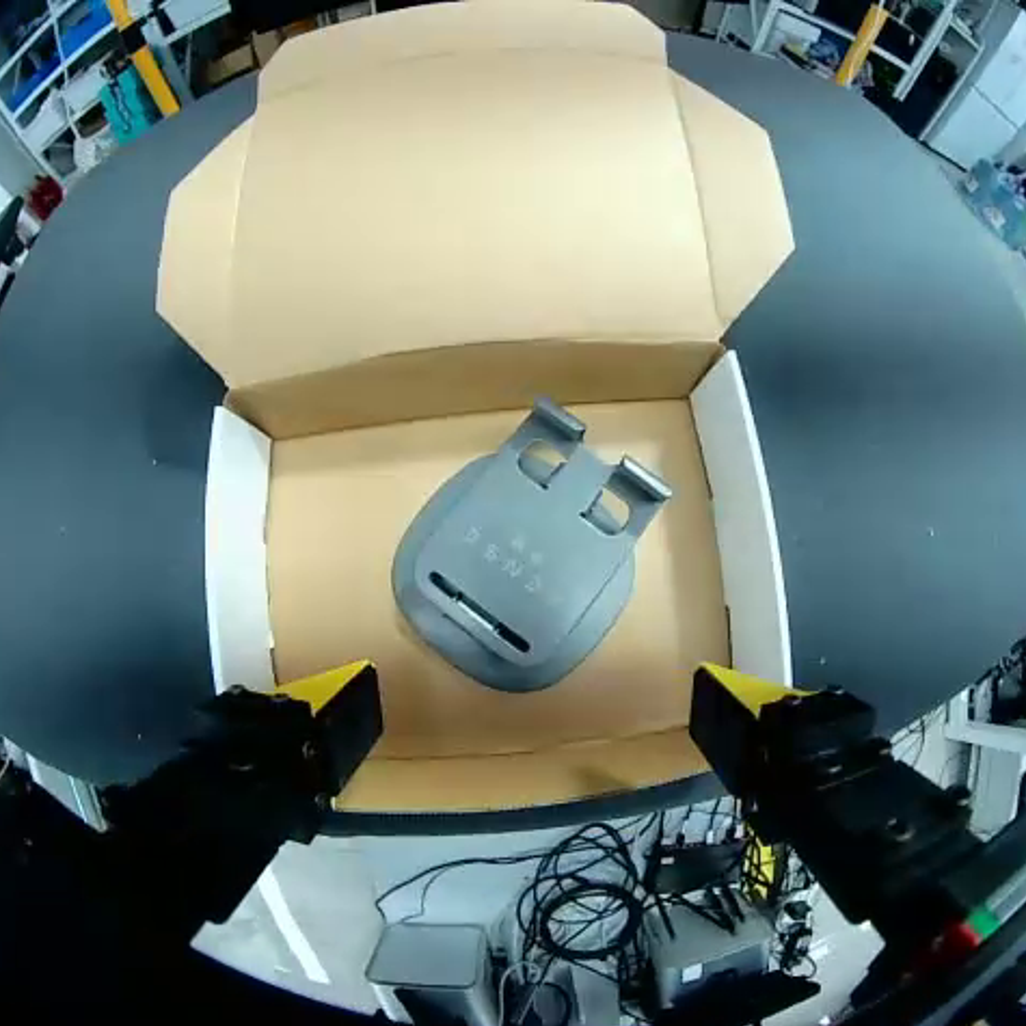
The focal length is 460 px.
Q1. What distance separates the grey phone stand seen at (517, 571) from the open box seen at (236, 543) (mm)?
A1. 108 millimetres

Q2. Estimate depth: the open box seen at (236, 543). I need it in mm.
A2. 147 millimetres

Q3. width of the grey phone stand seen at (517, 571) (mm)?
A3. 83 millimetres

